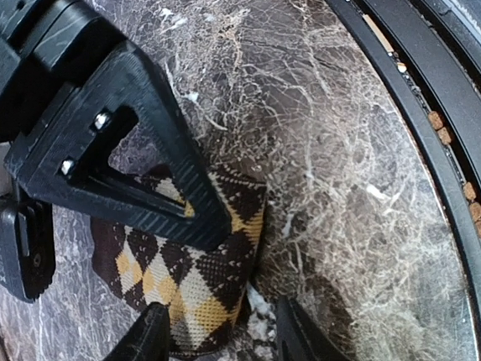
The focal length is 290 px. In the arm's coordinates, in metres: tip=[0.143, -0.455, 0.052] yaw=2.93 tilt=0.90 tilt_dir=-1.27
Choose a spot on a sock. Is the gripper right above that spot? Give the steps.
Sock: pixel (198, 269)
Spot straight below the gripper: (269, 295)
Error right in the image ≈ -0.016 m
Error up in the image ≈ 0.014 m
Image right, in the arm's axes = (cos(yaw), sin(yaw)) = (cos(2.93), sin(2.93)) = (-0.978, 0.210)
Image up, in the arm's axes = (-sin(yaw), cos(yaw)) = (-0.210, -0.978)
Move = error right × image right + error up × image up = -0.016 × (-0.978, 0.210) + 0.014 × (-0.210, -0.978) = (0.013, -0.017) m
Goal = tip + move = (0.143, -0.455) + (0.013, -0.017) = (0.156, -0.472) m
Distance to move = √(0.013² + (-0.017)²) = 0.021 m
Lined up (within 0.02 m)? 0.021 ≥ 0.02, so no
